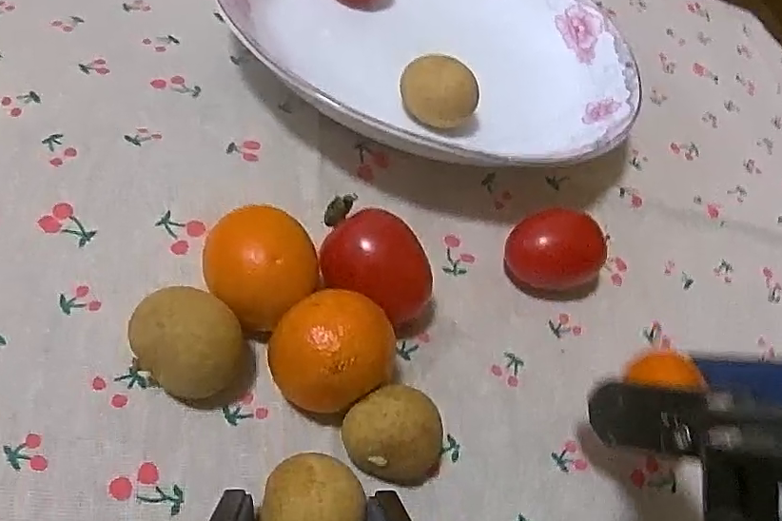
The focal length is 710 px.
Operator: Which side should I shove the white plate @ (557, 75) from, right or left, so it slides out of the frame across the closer side edge?
Robot: Left.
Operator: Seen from the camera, in which direction would pushing the small tan fruit @ (393, 432) sideways first bring it nearer to the tomato @ (557, 251): left or right?
Robot: Right.
Operator: Would taping a card over the right half of the image leave the tomato @ (557, 251) mostly uncovered?
Robot: No.
Operator: Which way should I slide the crop box to centre the white plate @ (557, 75), left or right?
Robot: Right.
